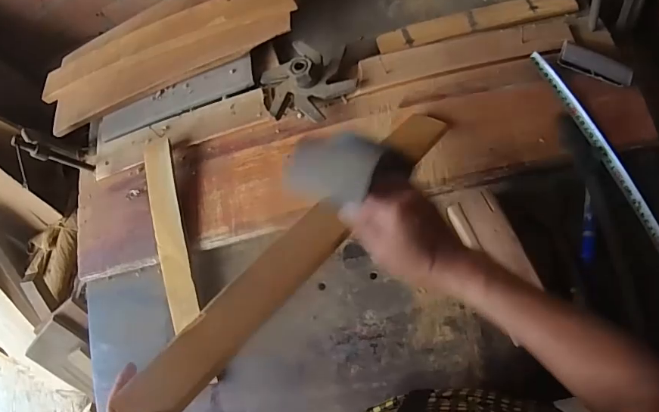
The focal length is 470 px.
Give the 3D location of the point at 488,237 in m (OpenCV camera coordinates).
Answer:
(0.179, 0.033, 0.504)

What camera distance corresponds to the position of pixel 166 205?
646mm

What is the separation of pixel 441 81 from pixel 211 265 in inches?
16.28

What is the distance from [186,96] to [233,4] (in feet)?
0.543

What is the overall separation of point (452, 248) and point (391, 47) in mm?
375

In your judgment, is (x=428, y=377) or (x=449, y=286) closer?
(x=449, y=286)

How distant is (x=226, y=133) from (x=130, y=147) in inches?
7.29

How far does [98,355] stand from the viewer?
0.675 metres

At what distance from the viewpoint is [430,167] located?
1.887 ft

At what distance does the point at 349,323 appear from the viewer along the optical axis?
1.868 ft

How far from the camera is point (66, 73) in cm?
78.1

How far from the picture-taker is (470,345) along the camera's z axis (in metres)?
0.517

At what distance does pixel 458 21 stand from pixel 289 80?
26.4 cm

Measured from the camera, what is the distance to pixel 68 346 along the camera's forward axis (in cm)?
95.5

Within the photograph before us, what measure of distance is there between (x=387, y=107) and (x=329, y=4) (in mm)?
239

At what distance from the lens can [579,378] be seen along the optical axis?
1.063 feet

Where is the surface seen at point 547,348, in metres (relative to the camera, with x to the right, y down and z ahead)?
(0.184, 0.116, 0.349)

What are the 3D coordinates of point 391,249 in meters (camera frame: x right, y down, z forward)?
(0.055, 0.038, 0.414)

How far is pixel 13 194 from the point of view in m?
1.050
